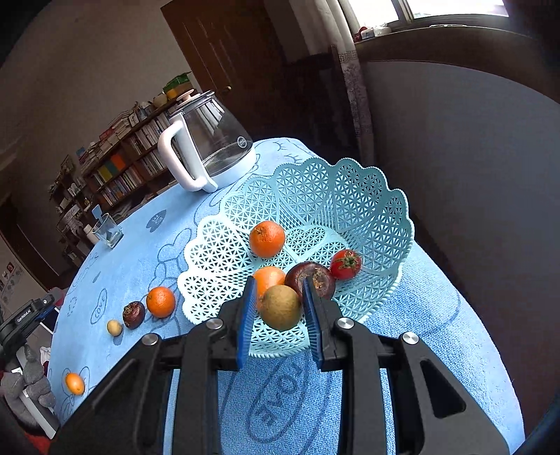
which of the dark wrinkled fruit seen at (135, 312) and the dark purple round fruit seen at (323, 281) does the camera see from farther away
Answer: the dark wrinkled fruit
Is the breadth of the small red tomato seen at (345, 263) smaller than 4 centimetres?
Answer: yes
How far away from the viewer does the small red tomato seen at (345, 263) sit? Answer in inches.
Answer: roughly 6.4 inches
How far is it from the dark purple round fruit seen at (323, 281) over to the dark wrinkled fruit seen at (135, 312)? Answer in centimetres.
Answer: roughly 24.6 centimetres
